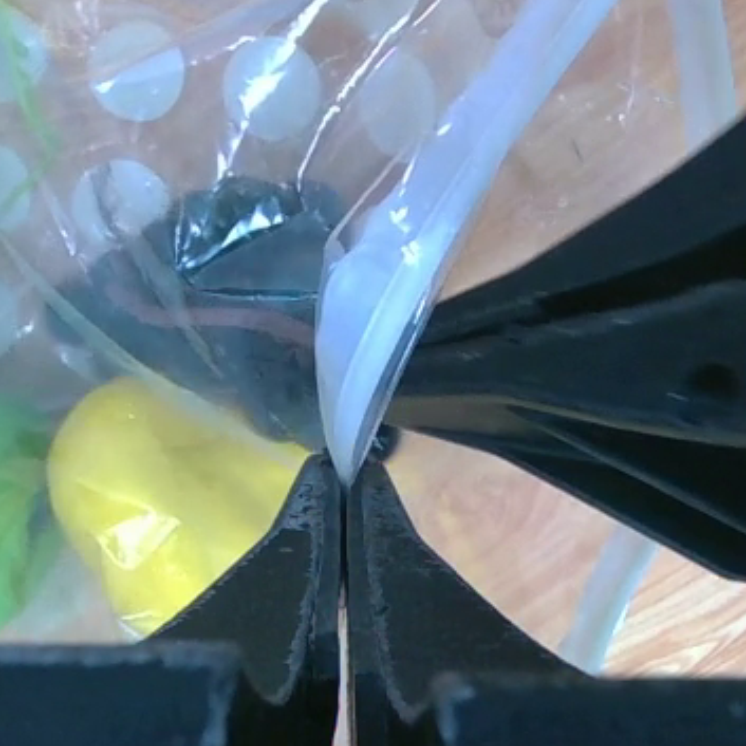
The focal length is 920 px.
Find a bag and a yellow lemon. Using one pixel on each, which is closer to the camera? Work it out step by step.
Bag: pixel (85, 94), depth ≈ 26.3 cm
Yellow lemon: pixel (168, 480), depth ≈ 22.3 cm
Compare the depths: 22.3 < 26.3
Answer: yellow lemon
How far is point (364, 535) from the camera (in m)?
0.106
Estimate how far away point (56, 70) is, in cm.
26.1
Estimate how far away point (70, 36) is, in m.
0.261
